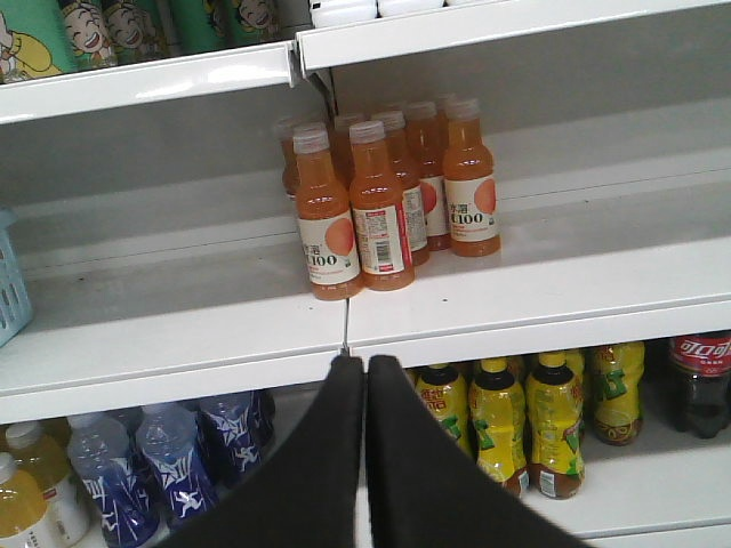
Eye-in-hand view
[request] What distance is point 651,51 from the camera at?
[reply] The camera is 797 mm from point 651,51.
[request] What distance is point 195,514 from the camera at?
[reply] The camera is 736 mm from point 195,514.
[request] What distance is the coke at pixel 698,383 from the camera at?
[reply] The camera is 748 mm from the coke at pixel 698,383.
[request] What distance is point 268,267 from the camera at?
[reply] The camera is 805 mm from point 268,267.
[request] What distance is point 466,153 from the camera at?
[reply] The camera is 695 mm from point 466,153.
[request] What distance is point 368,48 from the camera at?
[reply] The camera is 460 mm from point 368,48.
